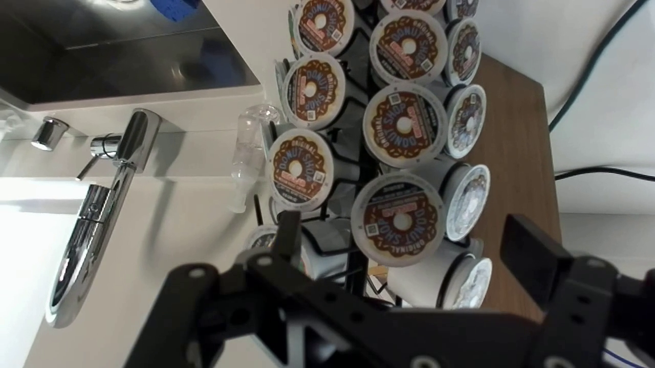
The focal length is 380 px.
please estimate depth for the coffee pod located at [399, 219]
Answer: Approximately 7.8 in
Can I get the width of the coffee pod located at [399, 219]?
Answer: Approximately 2.0 in
